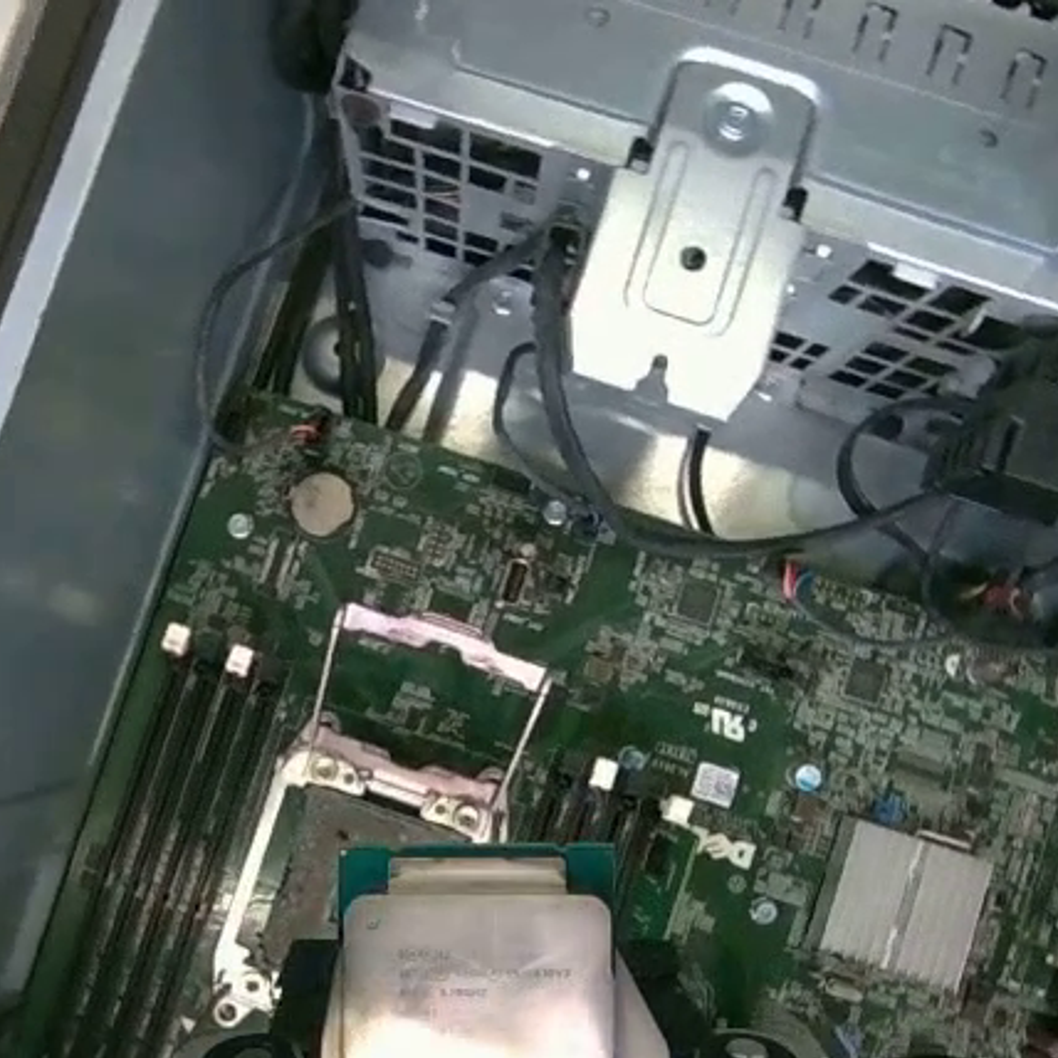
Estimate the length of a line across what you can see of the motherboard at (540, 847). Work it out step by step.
Actual size ~ 30.3 cm
Opposite edges: (121, 713), (1047, 1009)
Size in pixels = sqrt((1047 - 121)**2 + (1009 - 713)**2) = 972 px
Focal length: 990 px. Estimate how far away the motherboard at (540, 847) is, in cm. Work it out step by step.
Depth = focal length * actual size / size in pixels = 990 * 30.3 / 972 = 30.9 cm
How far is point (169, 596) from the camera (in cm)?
31.5
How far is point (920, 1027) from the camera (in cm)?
30.1
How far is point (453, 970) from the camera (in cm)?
15.3
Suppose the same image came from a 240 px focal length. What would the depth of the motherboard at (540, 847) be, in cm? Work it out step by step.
Depth = focal length * actual size / size in pixels = 240 * 30.3 / 972 = 7.5 cm
